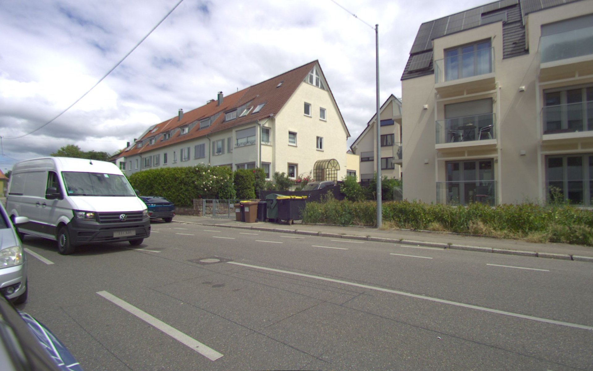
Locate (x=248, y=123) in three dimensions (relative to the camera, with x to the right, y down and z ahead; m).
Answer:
(-3.61, -4.95, 25.64)

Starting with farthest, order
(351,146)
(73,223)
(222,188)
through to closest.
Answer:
1. (351,146)
2. (222,188)
3. (73,223)

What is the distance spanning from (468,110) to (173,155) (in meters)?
34.3

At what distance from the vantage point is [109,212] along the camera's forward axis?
823cm

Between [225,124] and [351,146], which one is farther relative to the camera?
[351,146]

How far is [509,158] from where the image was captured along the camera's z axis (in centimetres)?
1367

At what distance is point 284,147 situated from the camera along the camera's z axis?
2670 cm

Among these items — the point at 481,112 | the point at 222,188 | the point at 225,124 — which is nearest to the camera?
the point at 481,112

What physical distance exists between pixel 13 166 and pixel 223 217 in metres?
10.1

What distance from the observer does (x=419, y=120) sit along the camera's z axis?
1591 cm

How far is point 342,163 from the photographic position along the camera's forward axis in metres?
32.9

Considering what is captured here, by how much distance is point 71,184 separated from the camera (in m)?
9.50

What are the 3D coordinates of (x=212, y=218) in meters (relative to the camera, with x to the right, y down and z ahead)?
(-4.94, 2.05, 19.01)

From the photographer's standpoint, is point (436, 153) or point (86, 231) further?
point (436, 153)

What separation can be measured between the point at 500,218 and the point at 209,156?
2799cm

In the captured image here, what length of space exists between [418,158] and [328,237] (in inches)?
301

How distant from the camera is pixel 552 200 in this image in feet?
36.9

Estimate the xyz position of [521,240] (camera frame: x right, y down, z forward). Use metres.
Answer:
(7.06, 1.68, 9.47)

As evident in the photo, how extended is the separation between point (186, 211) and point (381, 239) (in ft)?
48.1

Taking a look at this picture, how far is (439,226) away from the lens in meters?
11.1

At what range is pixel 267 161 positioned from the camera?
25841mm

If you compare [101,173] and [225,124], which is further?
[225,124]

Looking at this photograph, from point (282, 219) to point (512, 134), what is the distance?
35.9ft
